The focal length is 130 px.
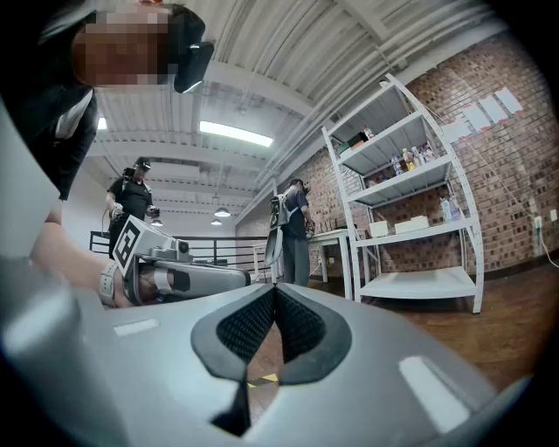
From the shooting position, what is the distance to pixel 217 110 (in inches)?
62.72

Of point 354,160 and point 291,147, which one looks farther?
point 291,147

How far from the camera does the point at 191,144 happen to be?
2139 mm

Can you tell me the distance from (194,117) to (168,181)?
240.5 centimetres

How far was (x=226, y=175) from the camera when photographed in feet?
10.801

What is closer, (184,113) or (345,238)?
(345,238)

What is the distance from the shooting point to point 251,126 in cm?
201.7

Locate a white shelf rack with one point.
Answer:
(418, 218)

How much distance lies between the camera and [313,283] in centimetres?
186.3

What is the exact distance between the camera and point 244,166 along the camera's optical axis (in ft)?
8.925

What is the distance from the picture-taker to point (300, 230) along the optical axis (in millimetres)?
1392

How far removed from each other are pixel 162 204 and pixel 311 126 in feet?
17.650

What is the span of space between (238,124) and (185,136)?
41.46 inches

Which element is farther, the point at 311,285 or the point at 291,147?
the point at 291,147

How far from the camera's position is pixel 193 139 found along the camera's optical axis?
202.9 cm

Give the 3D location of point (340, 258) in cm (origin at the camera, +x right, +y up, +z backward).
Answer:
(85.6, -54.5, -172.7)

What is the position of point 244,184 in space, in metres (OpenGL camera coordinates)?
(-1.068, 1.105, -3.931)

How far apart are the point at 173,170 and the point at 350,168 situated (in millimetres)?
3529
